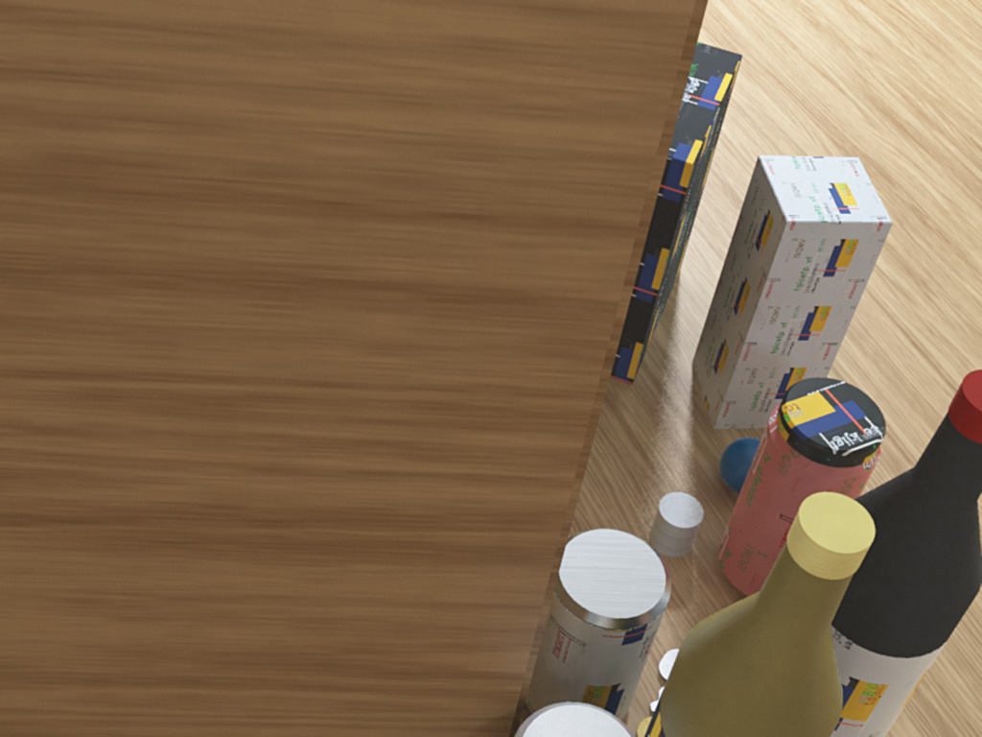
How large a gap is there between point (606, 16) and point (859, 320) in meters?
0.735

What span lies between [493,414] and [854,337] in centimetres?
62.2

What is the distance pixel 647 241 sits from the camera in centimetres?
89.1

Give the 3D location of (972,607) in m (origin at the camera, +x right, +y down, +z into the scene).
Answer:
(0.318, 0.158, 0.874)

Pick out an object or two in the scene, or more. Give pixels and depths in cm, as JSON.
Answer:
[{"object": "cylinder", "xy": [676, 524], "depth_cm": 85.3}, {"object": "box", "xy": [787, 283], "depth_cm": 86.3}]

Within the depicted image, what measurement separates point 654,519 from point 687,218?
224 mm

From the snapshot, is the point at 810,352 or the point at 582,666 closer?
the point at 582,666

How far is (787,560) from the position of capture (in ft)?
1.727

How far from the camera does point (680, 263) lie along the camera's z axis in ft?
3.461

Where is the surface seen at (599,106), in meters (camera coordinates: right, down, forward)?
(0.033, -0.080, 0.404)

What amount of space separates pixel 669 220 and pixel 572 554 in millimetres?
266

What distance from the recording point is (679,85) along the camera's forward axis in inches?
15.91

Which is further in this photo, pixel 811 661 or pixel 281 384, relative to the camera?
pixel 811 661

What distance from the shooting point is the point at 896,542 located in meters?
0.624

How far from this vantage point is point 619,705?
75.2 cm

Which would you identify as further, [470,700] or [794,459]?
[794,459]

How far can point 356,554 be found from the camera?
1.837 ft

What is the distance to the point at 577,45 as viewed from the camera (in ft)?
1.274
